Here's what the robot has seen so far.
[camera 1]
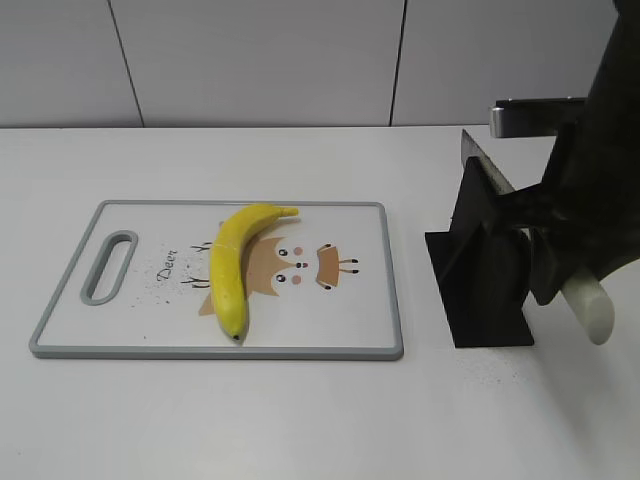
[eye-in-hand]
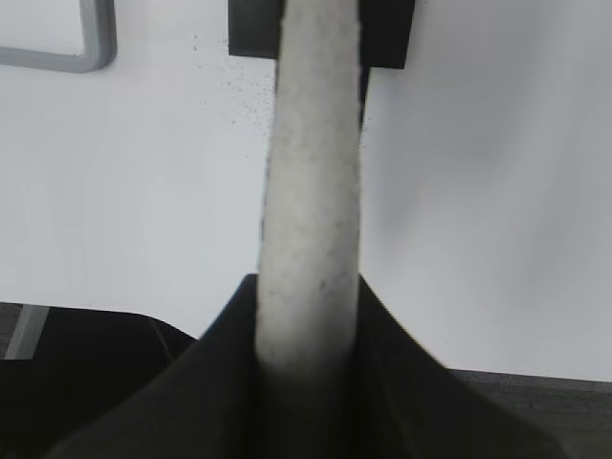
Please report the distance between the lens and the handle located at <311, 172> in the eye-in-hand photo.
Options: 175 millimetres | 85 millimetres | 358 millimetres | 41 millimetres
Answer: 85 millimetres
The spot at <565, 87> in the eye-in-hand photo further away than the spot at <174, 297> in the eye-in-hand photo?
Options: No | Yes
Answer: No
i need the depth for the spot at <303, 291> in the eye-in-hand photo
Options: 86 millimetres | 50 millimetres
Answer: 86 millimetres
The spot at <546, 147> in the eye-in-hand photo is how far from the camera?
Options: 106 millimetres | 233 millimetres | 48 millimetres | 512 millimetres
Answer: 233 millimetres
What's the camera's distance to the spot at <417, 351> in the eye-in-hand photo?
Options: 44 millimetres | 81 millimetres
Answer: 81 millimetres
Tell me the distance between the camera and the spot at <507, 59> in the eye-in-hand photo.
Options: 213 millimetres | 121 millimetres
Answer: 213 millimetres
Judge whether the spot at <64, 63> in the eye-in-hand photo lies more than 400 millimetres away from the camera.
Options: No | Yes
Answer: No
